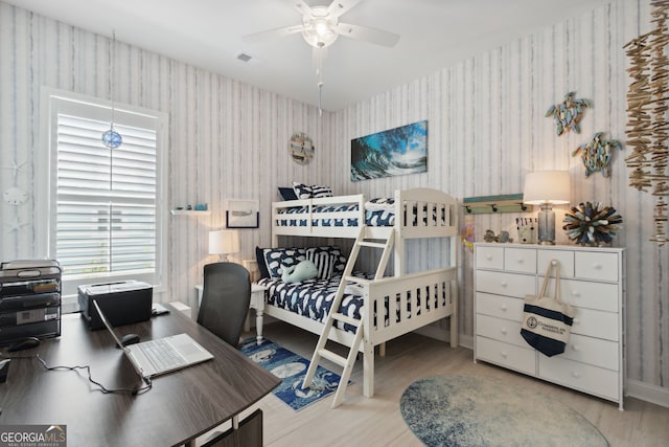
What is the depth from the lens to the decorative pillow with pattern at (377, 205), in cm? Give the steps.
Opposite edges: (364, 203), (394, 204)
Real span across the view: about 25.7 cm
Apparent span = sqrt((394 - 364)^2 + (204 - 203)^2) = 30 px
Focal length: about 310 px
Depth = focal length * real span / apparent span = 310 * 25.7 / 30 = 265.6 cm
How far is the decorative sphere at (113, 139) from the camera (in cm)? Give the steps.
Opposite edges: (101, 139), (122, 139)
Real span across the view: about 17.8 cm
Apparent span = 122 - 101 = 21 px
Depth = focal length * real span / apparent span = 310 * 17.8 / 21 = 262.8 cm
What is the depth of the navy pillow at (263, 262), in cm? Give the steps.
Opposite edges: (257, 246), (264, 278)
Real span across the view: about 36.6 cm
Apparent span = sqrt((264 - 257)^2 + (278 - 246)^2) = 33 px
Depth = focal length * real span / apparent span = 310 * 36.6 / 33 = 343.8 cm
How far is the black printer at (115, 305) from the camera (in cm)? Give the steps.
Opposite edges: (79, 307), (153, 300)
Real span across the view: about 36.2 cm
Apparent span = sqrt((153 - 79)^2 + (307 - 300)^2) = 74 px
Depth = focal length * real span / apparent span = 310 * 36.2 / 74 = 151.6 cm
